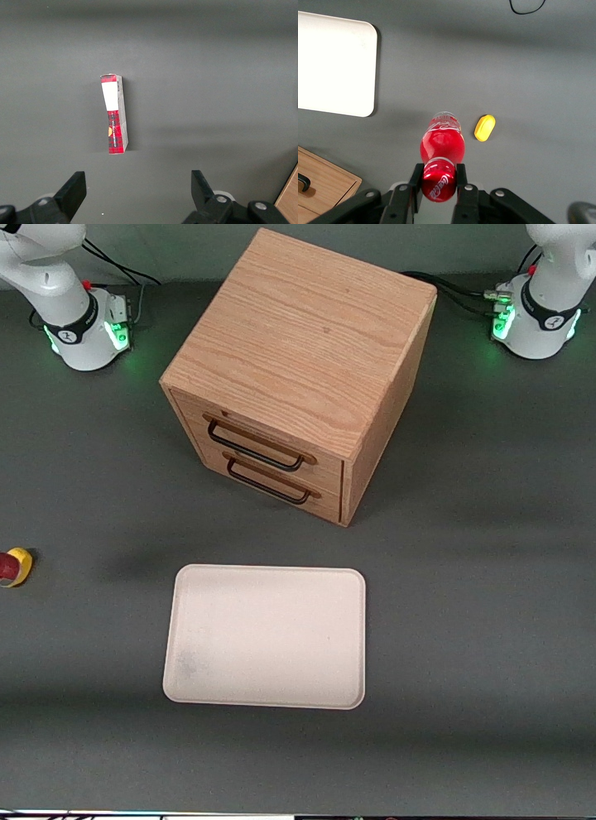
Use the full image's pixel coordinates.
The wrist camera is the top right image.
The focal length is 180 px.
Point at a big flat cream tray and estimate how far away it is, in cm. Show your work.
Pixel: (333, 65)
Opposite edges: (333, 113), (338, 18)
Span in pixels = sqrt((338 - 333)^2 + (113 - 18)^2) = 95 px
Actual span ≈ 26.7 cm
Distance = focal length * actual span / span in pixels = 180 * 26.7 / 95 = 50.6 cm
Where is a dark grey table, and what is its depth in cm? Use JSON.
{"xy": [531, 70], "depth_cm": 51.6}
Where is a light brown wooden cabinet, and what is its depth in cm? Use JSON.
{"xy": [321, 188], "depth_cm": 48.3}
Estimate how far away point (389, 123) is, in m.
0.549
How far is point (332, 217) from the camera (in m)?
0.084
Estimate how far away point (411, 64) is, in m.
0.509
